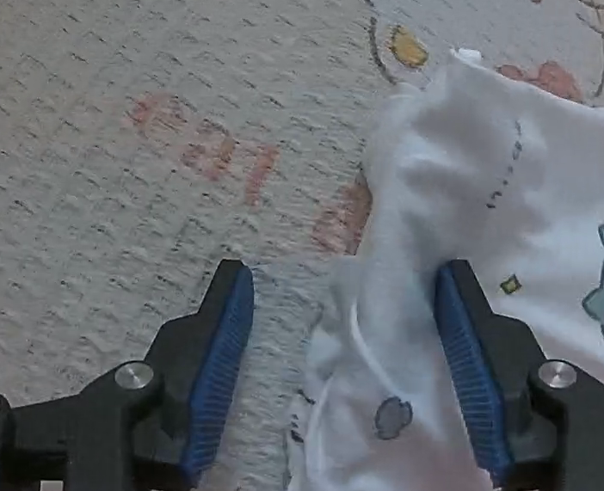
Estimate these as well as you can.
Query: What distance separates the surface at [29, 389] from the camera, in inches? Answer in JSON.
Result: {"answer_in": 4.4}
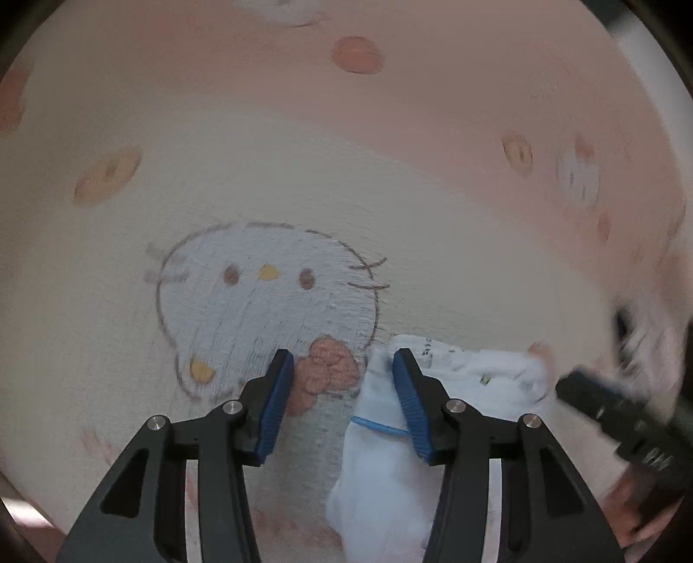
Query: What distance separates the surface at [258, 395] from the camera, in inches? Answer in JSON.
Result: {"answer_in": 3.1}
